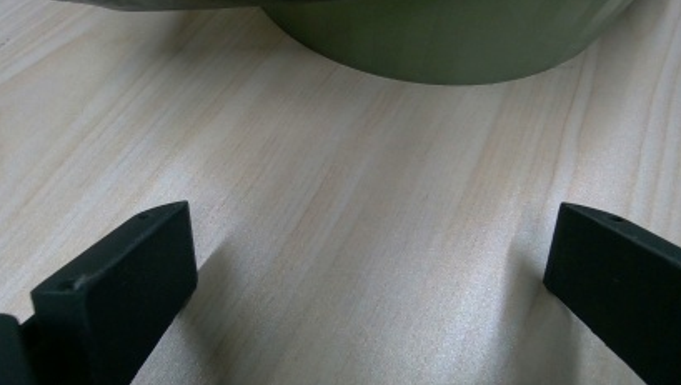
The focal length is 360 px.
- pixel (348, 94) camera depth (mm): 128
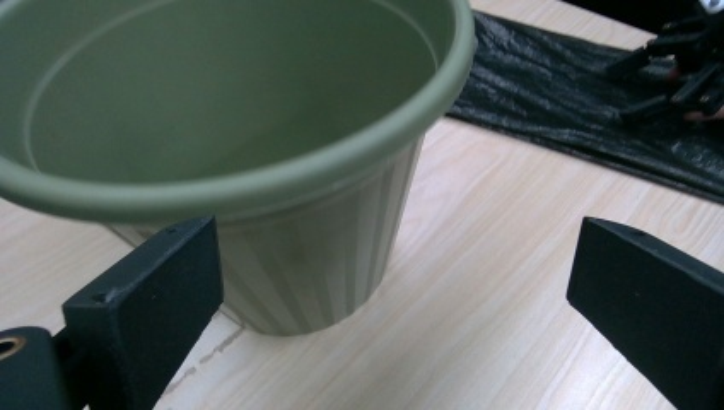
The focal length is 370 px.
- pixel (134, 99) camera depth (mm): 246
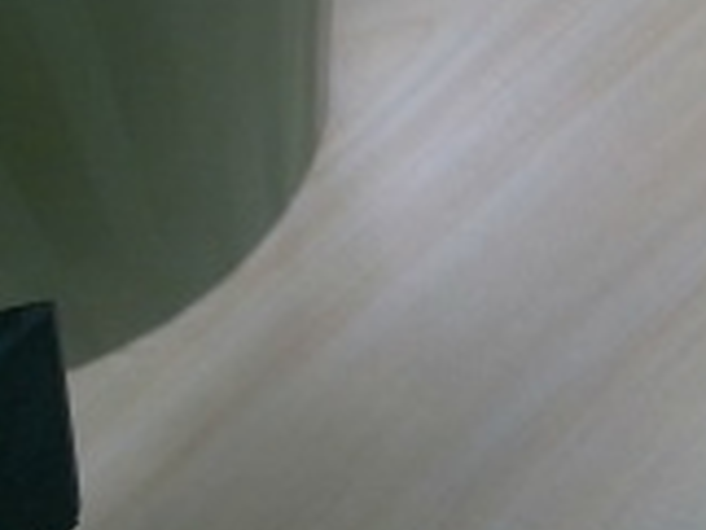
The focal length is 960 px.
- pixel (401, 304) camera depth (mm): 205
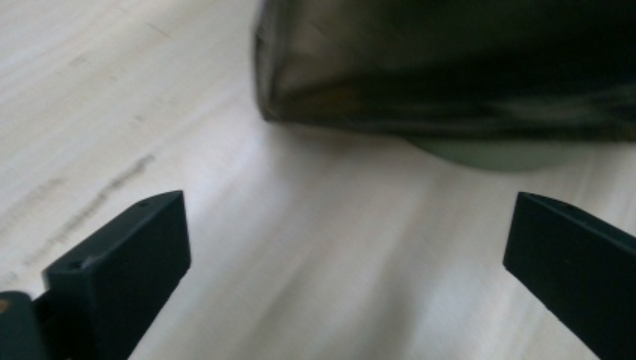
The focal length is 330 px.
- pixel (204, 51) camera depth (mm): 192
